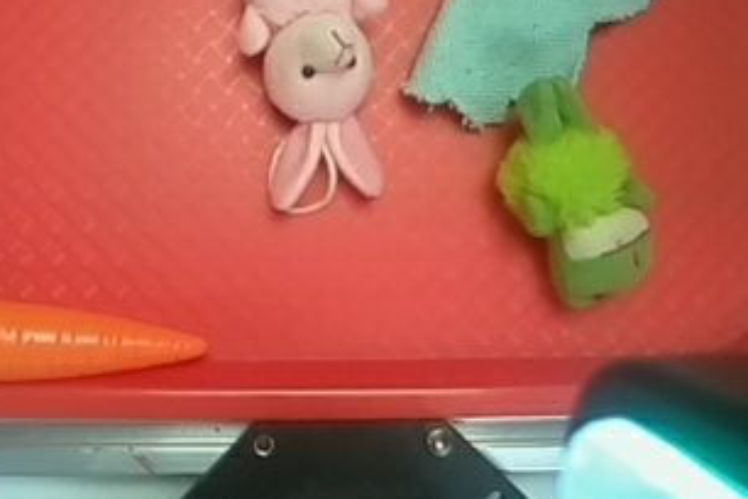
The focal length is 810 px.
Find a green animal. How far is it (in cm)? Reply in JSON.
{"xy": [570, 184], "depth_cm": 26.4}
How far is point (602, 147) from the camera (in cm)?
26.8
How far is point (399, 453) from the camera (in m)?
0.274
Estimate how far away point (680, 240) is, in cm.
29.3
